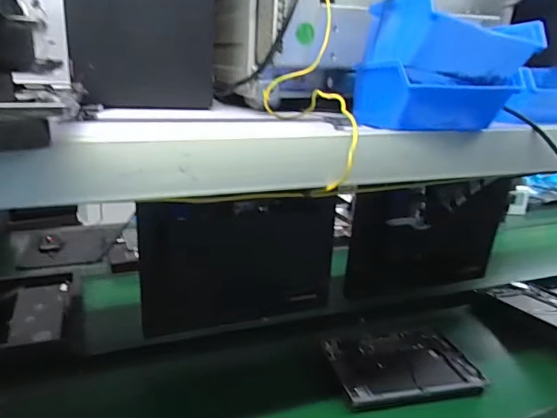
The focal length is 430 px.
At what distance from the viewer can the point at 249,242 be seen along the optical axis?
732 mm

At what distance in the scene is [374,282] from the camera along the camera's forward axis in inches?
34.44

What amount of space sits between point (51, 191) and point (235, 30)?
35.6cm

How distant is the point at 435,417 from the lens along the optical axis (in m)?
0.657

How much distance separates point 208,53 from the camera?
53.0cm

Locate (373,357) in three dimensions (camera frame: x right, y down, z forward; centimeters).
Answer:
(16.7, 26.4, 77.1)

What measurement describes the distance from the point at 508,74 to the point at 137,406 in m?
0.735

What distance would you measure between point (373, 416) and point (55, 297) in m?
0.666

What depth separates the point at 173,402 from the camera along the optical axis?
0.738 metres

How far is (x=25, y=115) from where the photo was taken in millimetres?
266

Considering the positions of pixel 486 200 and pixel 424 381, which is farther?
pixel 486 200

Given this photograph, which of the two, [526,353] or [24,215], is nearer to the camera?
[526,353]

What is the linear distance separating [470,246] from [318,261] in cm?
37.9

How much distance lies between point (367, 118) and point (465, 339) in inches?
23.42

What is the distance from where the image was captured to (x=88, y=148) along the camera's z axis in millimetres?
323

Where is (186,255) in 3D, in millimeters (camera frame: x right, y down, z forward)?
(-154, 77, 698)

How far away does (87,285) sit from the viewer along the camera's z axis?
3.228ft

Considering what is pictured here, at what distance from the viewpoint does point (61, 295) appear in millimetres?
884

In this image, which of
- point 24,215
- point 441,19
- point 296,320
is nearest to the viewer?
point 441,19

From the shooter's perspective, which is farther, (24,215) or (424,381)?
(24,215)

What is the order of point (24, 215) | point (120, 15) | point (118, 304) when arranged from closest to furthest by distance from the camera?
point (120, 15), point (118, 304), point (24, 215)

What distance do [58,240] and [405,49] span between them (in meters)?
1.010

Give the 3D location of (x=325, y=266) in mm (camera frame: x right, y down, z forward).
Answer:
(89, 112, 834)
